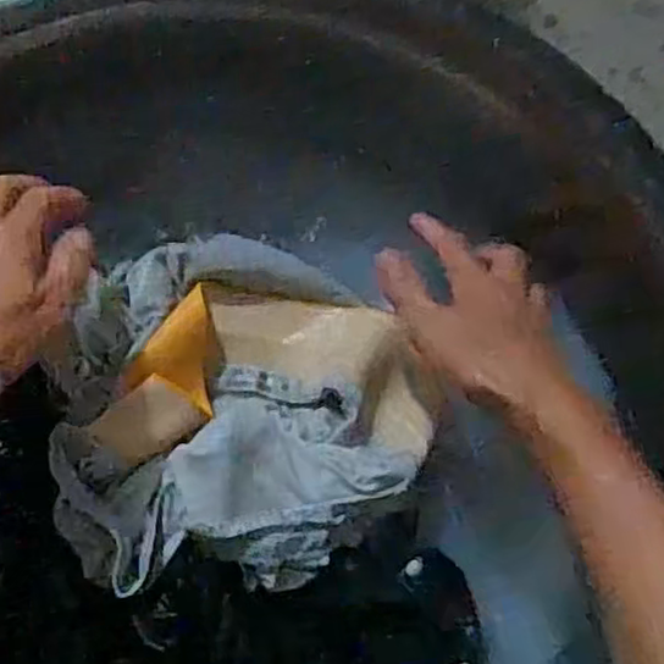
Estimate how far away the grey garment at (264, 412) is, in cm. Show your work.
Endpoints: (51, 434), (434, 434)
Physical span ≈ 22.2 cm
Span in pixels = 434 - 51 = 383 px
Focal length ≈ 860 px
Distance = focal length · physical span / span in pixels = 860 · 22.2 / 383 = 49.8 cm
